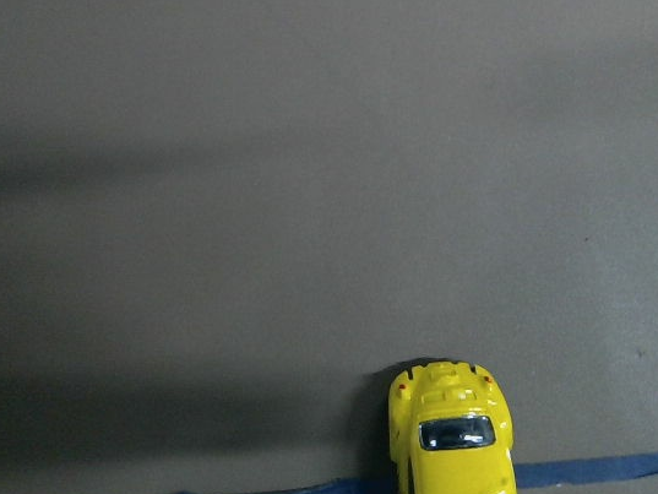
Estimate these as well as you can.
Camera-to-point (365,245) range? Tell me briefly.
The estimated depth of point (365,245) from the camera is 0.250 m.

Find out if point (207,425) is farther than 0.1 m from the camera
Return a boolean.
true

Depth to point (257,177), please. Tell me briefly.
From where the picture was taken, point (257,177) is about 0.254 m away.

